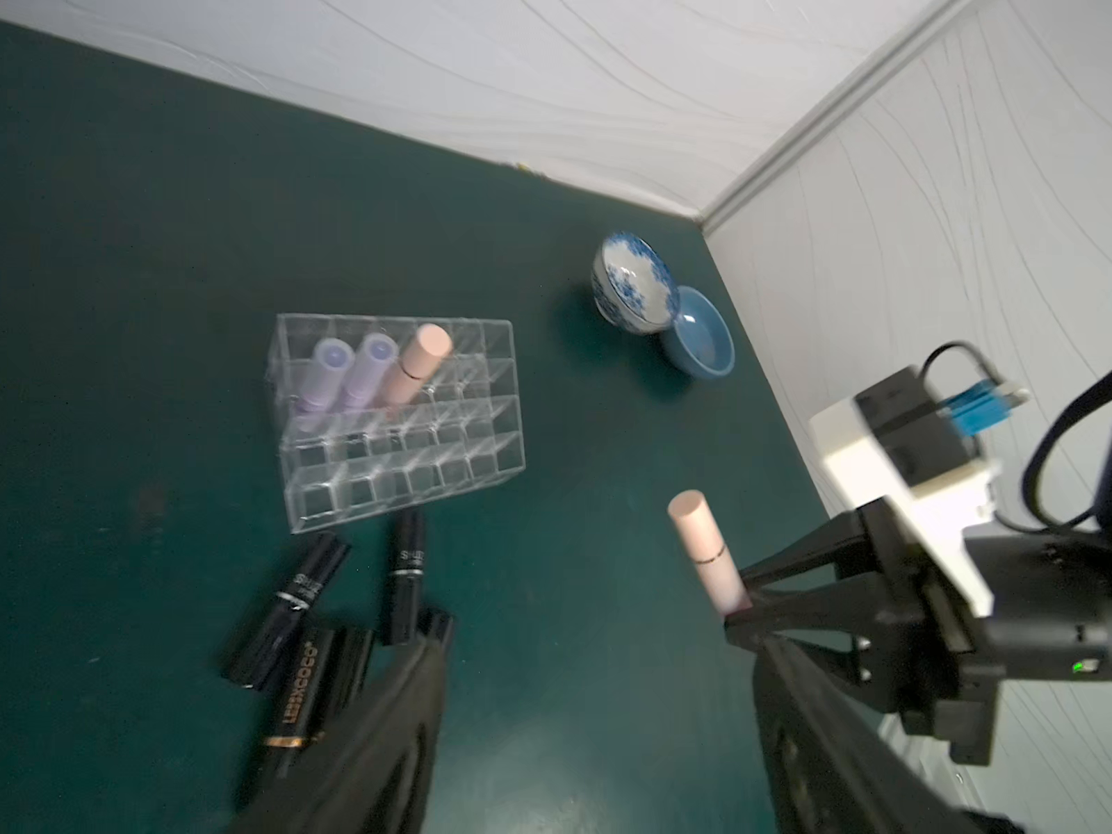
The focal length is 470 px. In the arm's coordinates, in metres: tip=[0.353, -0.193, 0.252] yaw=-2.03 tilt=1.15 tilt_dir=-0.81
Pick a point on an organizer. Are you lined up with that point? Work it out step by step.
Organizer: at (409, 491)
Going straight down, the gripper lands at: (333, 701)
Error right in the image ≈ 0.015 m
Error up in the image ≈ 0.117 m
Image right, in the arm's axes = (cos(yaw), sin(yaw)) = (cos(-2.03), sin(-2.03)) = (-0.443, -0.896)
Image up, in the arm's axes = (-sin(yaw), cos(yaw)) = (0.896, -0.443)
Move = error right × image right + error up × image up = 0.015 × (-0.443, -0.896) + 0.117 × (0.896, -0.443) = (0.098, -0.065) m
Target = tip + move = (0.353, -0.193) + (0.098, -0.065) = (0.451, -0.258) m
Length of the move = √(0.098² + (-0.065)²) = 0.118 m
Lined up (within 0.02 m)? 0.118 ≥ 0.02, so no
